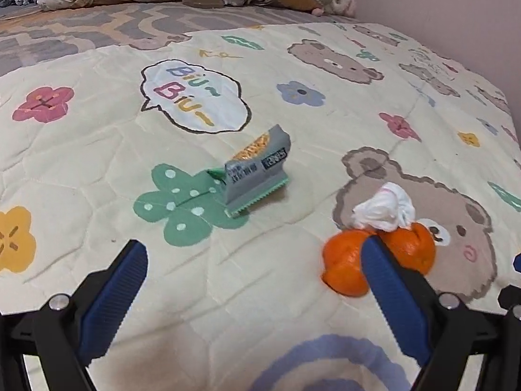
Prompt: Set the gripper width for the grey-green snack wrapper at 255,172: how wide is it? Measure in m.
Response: 0.042 metres.

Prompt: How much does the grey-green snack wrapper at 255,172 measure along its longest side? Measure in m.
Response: 0.072 metres.

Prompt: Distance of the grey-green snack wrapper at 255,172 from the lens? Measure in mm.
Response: 234 millimetres.

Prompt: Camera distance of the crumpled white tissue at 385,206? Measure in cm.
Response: 23.1 centimetres.

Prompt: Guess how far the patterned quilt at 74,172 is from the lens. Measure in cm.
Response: 22.4 centimetres.

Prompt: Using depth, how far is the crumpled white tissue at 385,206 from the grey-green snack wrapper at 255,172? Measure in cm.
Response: 11.6 centimetres.

